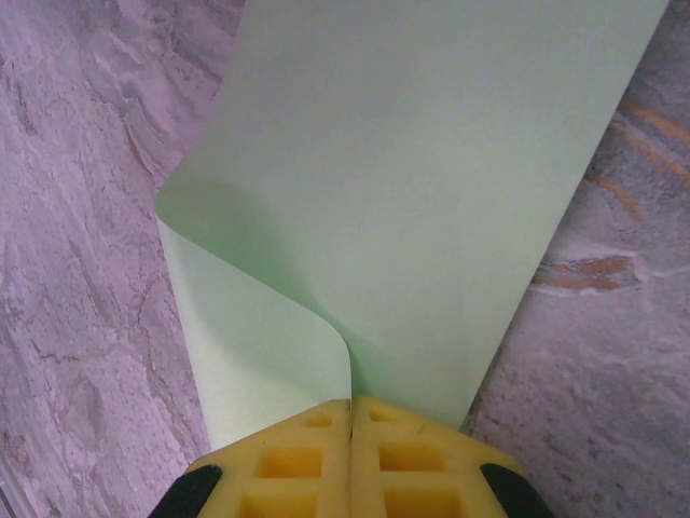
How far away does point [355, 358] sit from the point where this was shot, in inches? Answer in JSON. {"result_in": 3.6}
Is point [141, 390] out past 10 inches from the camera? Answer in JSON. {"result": false}
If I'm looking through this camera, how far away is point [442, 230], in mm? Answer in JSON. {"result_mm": 82}
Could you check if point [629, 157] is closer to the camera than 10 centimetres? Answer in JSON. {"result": true}
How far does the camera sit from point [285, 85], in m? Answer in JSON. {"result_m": 0.103}
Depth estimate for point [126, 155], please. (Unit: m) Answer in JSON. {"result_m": 0.149}
